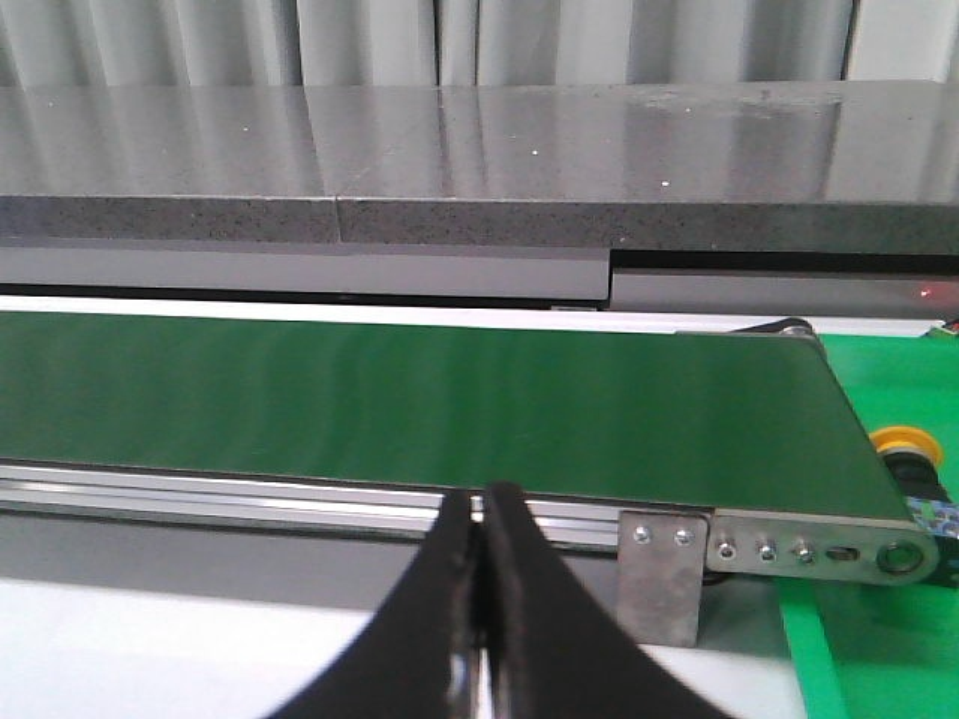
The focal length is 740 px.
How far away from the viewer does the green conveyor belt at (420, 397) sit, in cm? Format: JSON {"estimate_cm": 36.7}
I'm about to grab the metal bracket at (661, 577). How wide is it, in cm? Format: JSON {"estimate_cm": 3.3}
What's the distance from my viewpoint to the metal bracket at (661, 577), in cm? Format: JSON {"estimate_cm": 29.9}
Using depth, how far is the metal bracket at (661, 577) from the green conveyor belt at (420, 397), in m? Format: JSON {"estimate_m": 0.140}
